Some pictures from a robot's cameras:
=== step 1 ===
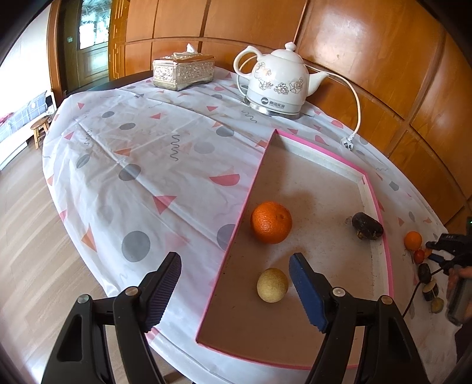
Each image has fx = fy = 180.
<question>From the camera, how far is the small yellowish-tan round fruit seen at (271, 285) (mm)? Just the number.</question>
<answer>125</answer>
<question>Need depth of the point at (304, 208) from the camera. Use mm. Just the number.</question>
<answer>210</answer>
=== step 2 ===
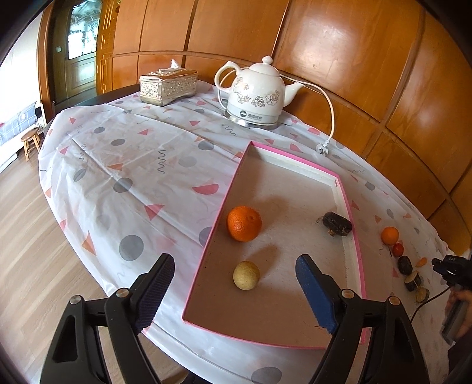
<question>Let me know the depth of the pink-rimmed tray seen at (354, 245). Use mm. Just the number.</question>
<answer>203</answer>
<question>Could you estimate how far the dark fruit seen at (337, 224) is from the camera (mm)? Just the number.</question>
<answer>216</answer>
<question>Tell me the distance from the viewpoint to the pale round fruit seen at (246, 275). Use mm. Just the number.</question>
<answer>154</answer>
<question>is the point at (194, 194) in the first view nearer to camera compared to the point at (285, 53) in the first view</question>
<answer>Yep.</answer>
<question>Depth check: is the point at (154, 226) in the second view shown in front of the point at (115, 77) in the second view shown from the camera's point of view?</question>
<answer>Yep.</answer>
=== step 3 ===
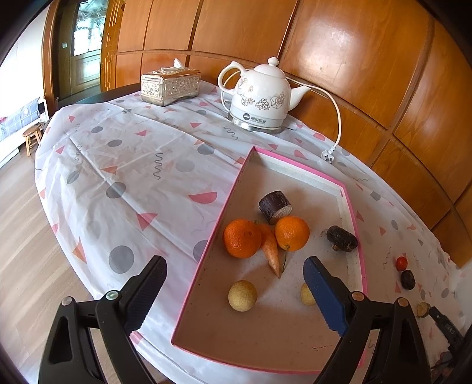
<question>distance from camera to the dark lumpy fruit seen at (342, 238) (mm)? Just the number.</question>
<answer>198</answer>
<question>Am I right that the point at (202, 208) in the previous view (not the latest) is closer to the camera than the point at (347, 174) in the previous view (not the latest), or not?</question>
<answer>Yep.</answer>
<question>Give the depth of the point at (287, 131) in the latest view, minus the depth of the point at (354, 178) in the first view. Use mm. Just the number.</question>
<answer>195</answer>
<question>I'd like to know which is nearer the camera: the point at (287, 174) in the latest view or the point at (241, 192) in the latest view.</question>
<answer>point at (241, 192) in the latest view</answer>
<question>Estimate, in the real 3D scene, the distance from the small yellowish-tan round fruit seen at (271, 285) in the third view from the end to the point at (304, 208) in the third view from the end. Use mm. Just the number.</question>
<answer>117</answer>
